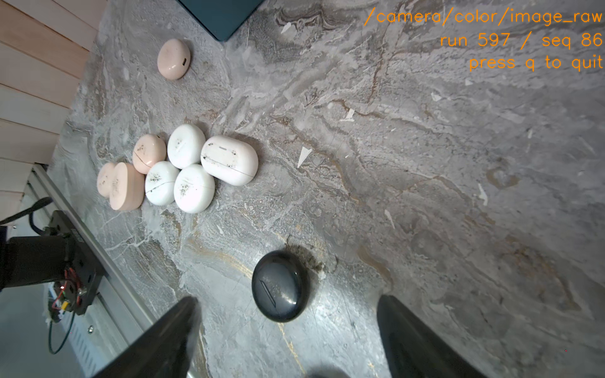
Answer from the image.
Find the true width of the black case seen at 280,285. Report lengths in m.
Close to 0.047 metres.
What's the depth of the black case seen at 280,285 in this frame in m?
The black case seen at 280,285 sits about 0.160 metres away.
